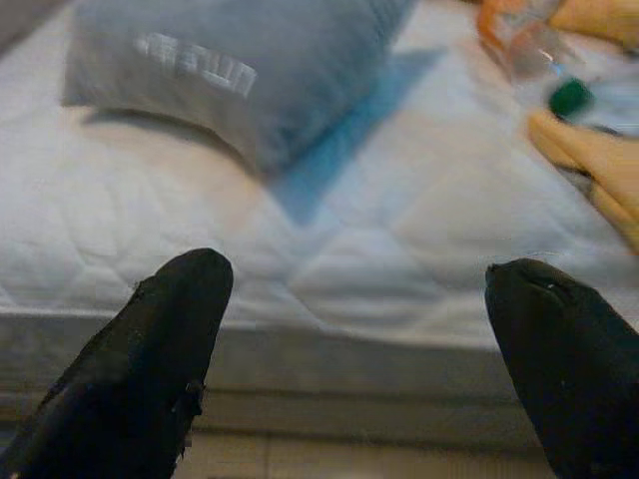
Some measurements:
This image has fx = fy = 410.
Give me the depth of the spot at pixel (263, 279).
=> 39 cm
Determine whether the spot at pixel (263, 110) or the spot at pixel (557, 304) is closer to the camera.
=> the spot at pixel (557, 304)
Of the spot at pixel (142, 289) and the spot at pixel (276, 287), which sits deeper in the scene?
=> the spot at pixel (276, 287)
